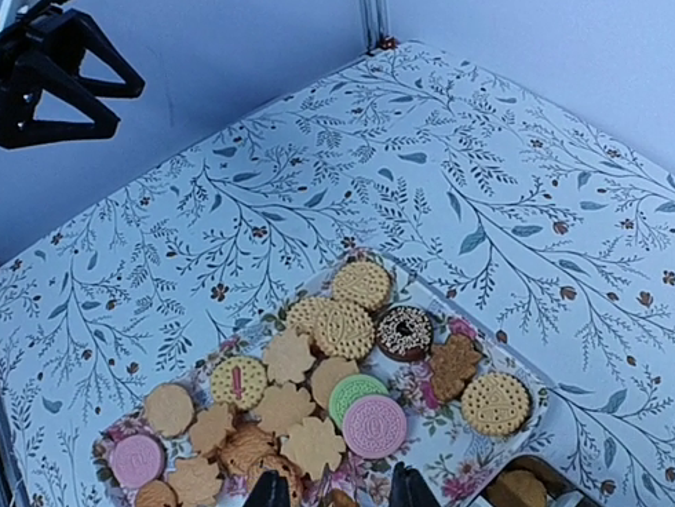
**What's the additional depth of the point at (181, 55) compared with the point at (165, 369)?**
19cm

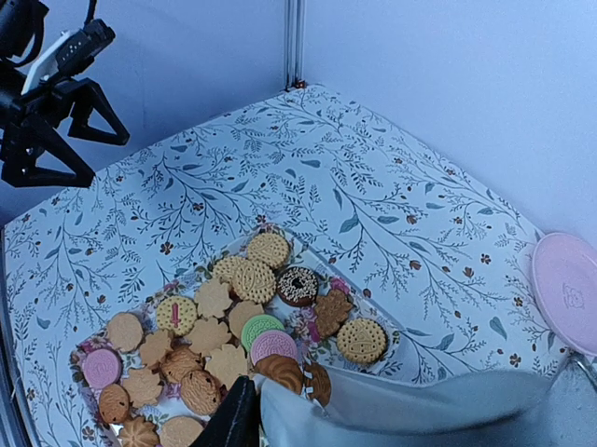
**What's the additional depth of the point at (274, 266) compared with the point at (49, 113)?**
12cm

